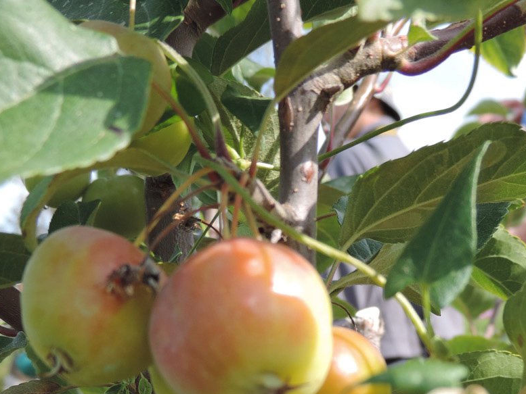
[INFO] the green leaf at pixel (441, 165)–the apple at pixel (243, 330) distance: 0.100 m.
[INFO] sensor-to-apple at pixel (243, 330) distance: 0.253 m.
